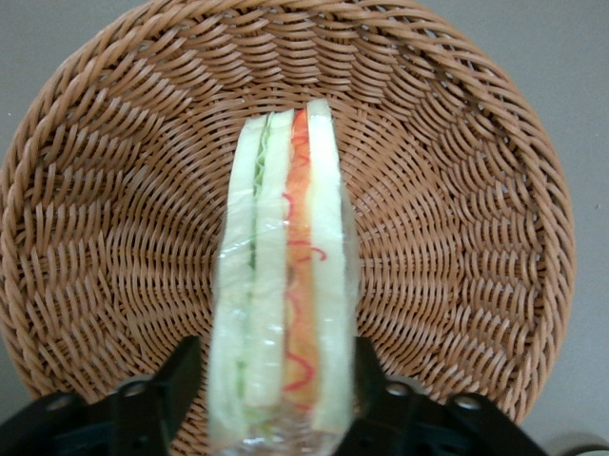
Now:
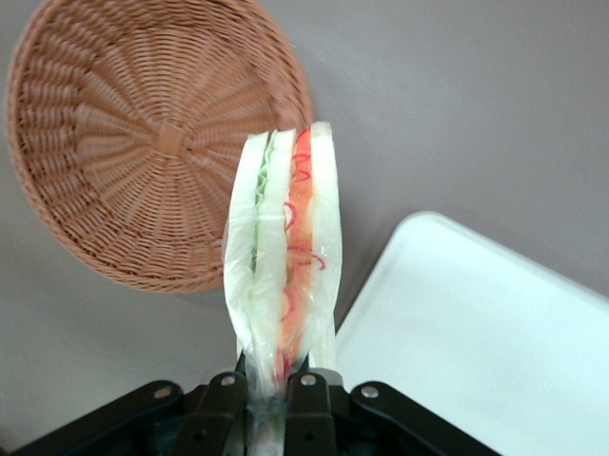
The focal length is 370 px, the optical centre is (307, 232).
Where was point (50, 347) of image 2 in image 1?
out of view
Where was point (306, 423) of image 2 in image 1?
on the gripper
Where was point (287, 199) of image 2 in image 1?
moved
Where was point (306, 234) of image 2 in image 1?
moved
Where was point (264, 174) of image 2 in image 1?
moved
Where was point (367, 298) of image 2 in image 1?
out of view
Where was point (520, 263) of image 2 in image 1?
out of view
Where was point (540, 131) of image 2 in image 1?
out of view
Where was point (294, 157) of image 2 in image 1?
moved
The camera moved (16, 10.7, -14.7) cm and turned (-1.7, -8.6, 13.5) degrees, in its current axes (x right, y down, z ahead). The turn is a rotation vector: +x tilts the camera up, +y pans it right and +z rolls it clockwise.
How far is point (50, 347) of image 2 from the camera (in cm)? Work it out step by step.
In image 1: out of view, so can't triangulate
Estimated depth ≈ 45.5 cm
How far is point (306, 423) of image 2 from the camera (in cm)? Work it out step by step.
In image 1: it moves with the camera, so can't triangulate
Estimated depth ≈ 9.0 cm
